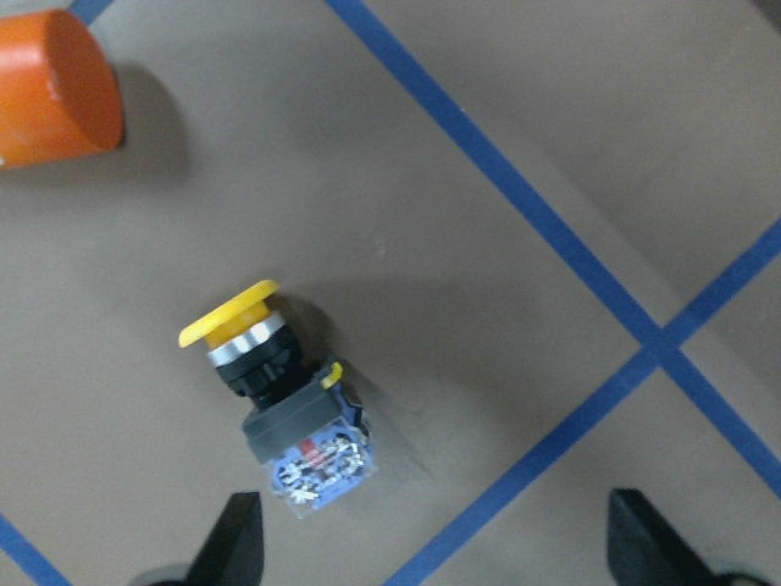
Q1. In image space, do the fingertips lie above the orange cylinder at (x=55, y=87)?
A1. no

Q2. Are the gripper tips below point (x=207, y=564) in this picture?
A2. no

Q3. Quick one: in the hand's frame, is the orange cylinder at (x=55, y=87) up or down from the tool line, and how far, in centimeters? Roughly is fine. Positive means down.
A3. -12

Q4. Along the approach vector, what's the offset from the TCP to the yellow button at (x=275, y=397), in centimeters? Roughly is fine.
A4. 3

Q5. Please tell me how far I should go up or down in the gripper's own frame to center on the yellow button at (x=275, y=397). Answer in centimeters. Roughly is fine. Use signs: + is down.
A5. -2

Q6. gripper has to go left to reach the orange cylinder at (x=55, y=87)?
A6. yes

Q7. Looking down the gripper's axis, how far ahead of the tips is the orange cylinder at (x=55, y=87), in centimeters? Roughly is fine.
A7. 2

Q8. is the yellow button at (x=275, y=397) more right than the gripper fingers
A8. no

